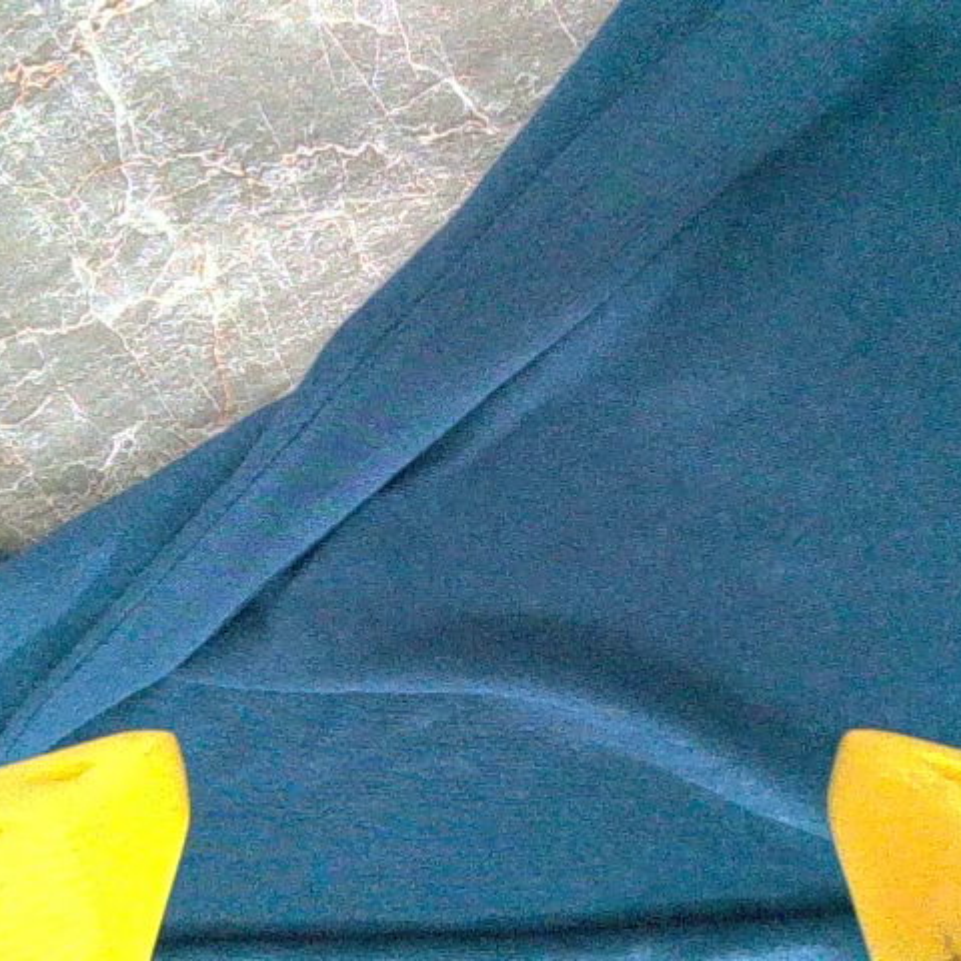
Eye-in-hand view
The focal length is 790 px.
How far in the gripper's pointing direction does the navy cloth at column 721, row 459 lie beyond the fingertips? About 77mm.
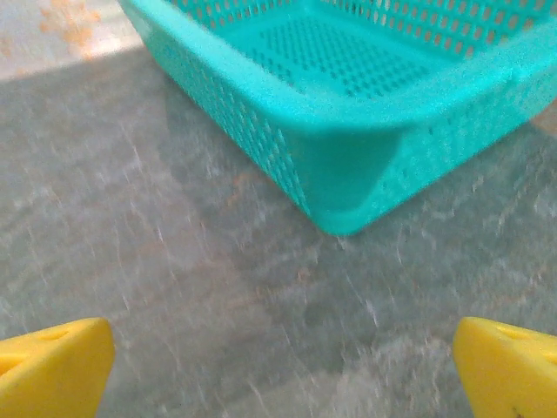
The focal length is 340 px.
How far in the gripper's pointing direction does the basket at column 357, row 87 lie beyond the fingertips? About 226mm.
